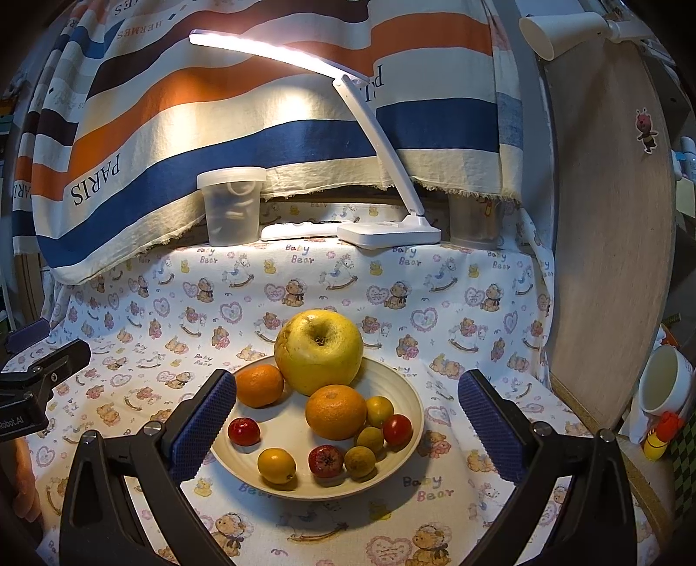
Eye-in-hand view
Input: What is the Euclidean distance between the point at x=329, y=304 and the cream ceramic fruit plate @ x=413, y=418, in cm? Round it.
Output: 18 centimetres.
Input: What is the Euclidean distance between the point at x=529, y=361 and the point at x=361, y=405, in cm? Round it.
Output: 30 centimetres.
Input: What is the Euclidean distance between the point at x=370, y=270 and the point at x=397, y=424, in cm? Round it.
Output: 19 centimetres.
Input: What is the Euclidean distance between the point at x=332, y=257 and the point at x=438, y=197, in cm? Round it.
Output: 19 centimetres.
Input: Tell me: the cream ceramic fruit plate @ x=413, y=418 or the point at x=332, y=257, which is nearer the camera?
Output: The cream ceramic fruit plate @ x=413, y=418.
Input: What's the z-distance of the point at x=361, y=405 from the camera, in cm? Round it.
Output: 20 centimetres.
